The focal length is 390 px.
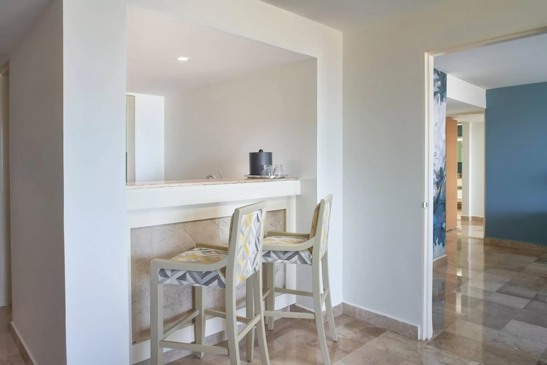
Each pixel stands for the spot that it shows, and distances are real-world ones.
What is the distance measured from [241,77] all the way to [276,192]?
1377 mm

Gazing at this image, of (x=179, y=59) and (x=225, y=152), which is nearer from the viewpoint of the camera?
(x=179, y=59)

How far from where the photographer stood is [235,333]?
6.32ft

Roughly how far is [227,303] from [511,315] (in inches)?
102

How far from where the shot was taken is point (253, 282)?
238 centimetres

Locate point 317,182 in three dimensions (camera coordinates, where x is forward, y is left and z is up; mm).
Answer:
(3016, -344, -1)

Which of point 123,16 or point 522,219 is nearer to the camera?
point 123,16

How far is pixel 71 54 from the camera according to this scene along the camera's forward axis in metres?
1.85

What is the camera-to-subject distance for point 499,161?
5.95 m

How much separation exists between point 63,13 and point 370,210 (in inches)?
94.1

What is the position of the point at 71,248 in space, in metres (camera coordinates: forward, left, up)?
(1.87, 0.98, -0.32)

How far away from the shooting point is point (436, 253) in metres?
4.97

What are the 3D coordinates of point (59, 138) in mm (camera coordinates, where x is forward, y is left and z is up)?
(1867, 1035, 212)

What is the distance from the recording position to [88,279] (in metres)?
1.94

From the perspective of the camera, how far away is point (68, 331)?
6.18 feet

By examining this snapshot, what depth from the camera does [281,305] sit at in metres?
3.15

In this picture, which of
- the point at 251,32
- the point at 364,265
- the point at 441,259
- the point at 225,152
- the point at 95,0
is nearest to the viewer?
the point at 95,0

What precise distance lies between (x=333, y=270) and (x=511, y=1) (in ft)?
7.26

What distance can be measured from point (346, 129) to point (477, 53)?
1.87m

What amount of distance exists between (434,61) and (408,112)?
6.11 feet

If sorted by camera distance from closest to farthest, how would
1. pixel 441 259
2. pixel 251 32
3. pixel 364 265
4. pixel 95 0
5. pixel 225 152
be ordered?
pixel 95 0, pixel 251 32, pixel 364 265, pixel 225 152, pixel 441 259

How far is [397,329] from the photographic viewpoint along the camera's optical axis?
289 cm

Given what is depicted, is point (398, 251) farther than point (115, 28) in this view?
Yes
